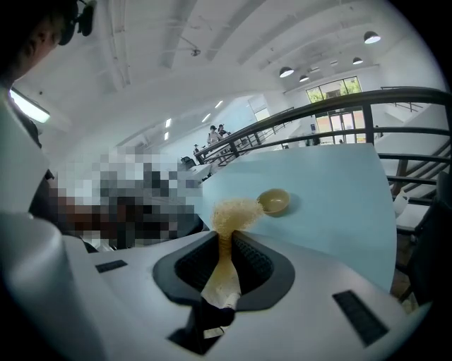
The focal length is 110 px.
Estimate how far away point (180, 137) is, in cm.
527.3
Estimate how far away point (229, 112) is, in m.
5.318
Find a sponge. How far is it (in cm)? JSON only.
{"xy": [235, 211], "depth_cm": 10.0}
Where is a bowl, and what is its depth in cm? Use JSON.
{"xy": [274, 202], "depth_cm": 37.2}
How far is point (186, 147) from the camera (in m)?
5.595
